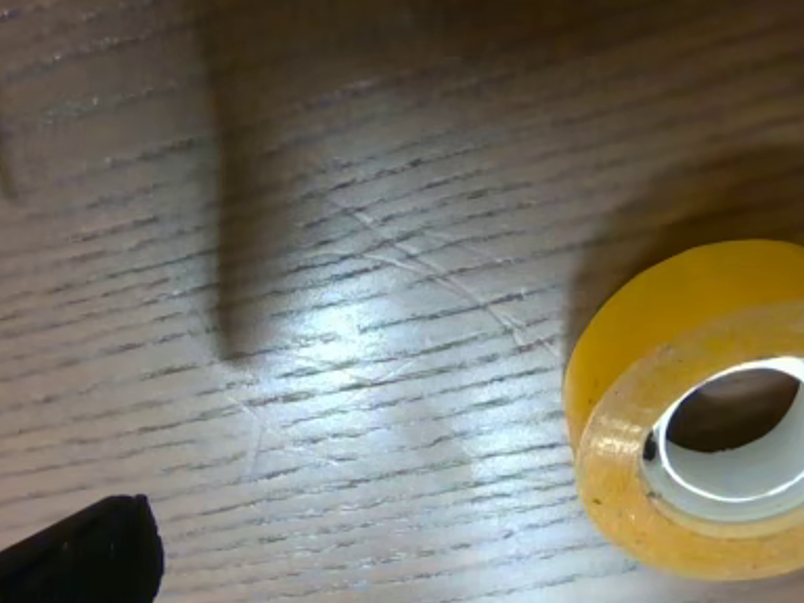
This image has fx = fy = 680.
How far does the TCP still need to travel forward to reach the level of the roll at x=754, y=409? Approx. 3.0 cm
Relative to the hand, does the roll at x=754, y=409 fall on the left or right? Right
